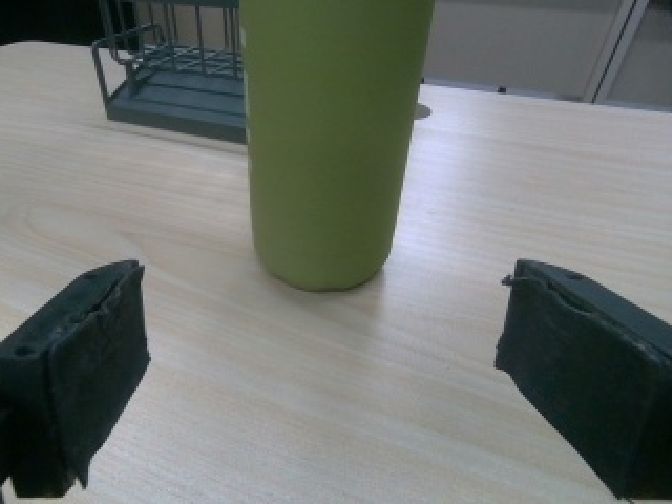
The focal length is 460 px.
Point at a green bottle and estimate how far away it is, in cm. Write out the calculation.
Pixel: (330, 137)
Edge pixels: (248, 145), (408, 145)
Size in pixels = 408 - 248 = 160 px
Actual size ≈ 6.4 cm
Depth = focal length * actual size / size in pixels = 460 * 6.4 / 160 = 18.4 cm
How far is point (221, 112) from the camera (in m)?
0.361
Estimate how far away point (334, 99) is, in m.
0.159
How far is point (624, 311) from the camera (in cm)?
7.3
